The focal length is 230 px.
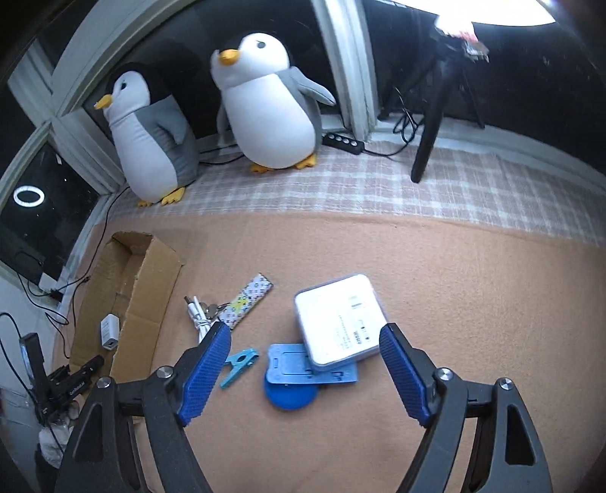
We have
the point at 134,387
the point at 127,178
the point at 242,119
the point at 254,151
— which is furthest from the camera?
the point at 127,178

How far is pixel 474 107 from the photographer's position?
24.0 cm

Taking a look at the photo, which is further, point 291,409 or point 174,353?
point 174,353

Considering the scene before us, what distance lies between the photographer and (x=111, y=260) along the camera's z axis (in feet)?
1.02

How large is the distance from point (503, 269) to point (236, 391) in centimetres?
31.1

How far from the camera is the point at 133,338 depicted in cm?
21.4

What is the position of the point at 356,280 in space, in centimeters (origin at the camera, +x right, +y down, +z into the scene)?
(4.6, 1.5, 20.3)

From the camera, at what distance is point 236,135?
0.29m

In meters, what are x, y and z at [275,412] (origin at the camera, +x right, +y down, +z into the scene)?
(-0.028, 0.141, 0.190)

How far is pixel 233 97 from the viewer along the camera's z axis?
232 mm

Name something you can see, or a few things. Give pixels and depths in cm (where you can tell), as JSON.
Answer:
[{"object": "blue card", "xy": [303, 366], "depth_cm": 18.8}, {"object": "blue round disc", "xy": [290, 396], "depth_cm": 18.1}, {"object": "coiled white cable", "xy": [199, 319]}]

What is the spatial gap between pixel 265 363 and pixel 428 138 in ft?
1.00

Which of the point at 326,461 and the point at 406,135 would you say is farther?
the point at 406,135

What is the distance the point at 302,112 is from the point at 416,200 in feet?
0.59

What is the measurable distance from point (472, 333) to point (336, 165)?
0.894ft

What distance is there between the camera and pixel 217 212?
335 millimetres

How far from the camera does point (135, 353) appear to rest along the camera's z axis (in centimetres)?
21.5

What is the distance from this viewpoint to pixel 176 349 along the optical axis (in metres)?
0.24
